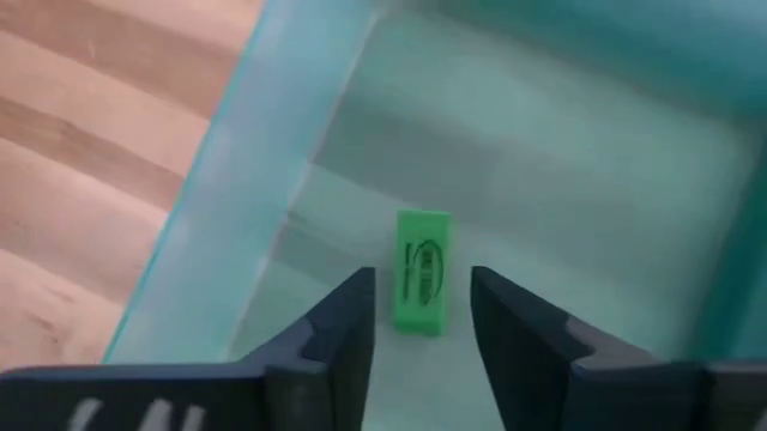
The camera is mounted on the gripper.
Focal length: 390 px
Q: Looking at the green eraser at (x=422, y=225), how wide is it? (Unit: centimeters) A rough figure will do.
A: 2 cm
